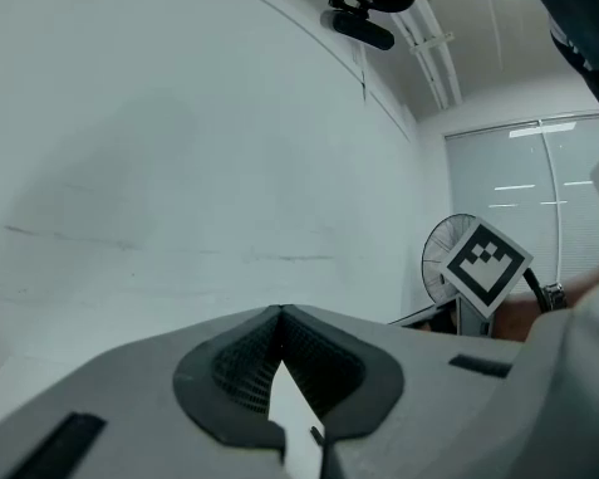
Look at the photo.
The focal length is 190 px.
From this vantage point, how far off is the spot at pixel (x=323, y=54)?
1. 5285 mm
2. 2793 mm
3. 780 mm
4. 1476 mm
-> 3
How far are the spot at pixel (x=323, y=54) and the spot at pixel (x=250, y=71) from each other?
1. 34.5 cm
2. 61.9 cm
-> 2
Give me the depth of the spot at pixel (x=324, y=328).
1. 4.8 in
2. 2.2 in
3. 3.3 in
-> 3
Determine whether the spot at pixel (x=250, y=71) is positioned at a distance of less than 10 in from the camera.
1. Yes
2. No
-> 2
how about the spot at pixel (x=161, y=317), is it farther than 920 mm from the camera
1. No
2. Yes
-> 1
